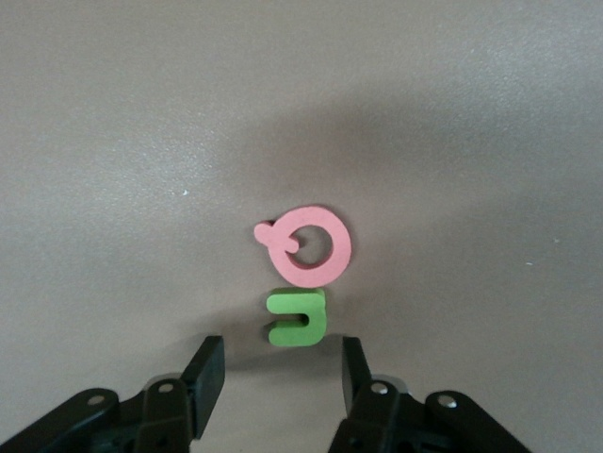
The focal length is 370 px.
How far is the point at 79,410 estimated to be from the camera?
10.2 cm

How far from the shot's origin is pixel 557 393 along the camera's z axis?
162mm

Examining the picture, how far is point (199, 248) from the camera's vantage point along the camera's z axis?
0.153 metres

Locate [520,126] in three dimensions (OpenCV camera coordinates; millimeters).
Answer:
(84, -40, 142)

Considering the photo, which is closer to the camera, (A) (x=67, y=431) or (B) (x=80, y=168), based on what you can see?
(A) (x=67, y=431)

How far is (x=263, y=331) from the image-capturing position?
159mm

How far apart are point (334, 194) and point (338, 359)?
7.2 cm

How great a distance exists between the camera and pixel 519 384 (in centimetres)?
16.2

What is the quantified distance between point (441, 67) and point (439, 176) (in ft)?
0.135

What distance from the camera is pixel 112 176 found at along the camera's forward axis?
0.486 ft

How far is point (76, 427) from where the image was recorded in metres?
0.095

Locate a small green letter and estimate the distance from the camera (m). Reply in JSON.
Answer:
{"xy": [316, 319], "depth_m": 0.150}

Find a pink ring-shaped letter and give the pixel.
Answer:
(312,246)

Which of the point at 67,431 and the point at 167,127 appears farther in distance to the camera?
the point at 167,127

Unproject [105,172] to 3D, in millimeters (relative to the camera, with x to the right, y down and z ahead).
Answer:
(-81, -24, 148)

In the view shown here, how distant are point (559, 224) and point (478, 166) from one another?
0.138 ft

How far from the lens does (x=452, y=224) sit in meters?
0.149

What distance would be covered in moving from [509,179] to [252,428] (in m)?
0.156

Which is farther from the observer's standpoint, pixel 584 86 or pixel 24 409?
pixel 24 409
